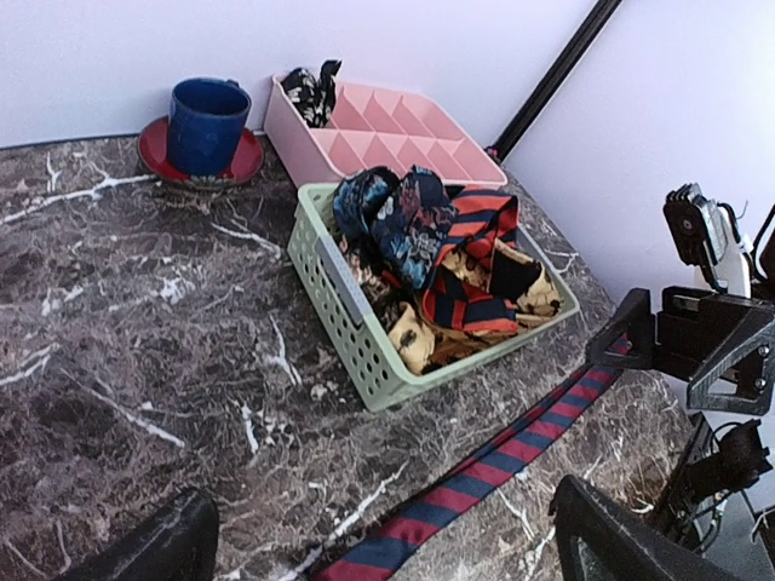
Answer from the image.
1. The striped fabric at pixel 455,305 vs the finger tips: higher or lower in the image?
higher
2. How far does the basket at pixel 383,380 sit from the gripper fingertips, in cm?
22.7 cm
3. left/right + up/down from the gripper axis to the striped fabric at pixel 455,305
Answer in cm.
6.7 cm right, then 7.6 cm down
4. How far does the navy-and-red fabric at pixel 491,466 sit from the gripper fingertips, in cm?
30.6 cm
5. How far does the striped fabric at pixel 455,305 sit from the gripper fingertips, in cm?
29.2 cm
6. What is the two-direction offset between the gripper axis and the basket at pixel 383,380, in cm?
0.1 cm right, then 10.5 cm down
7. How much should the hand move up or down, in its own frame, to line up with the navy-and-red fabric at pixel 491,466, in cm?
20.8 cm down
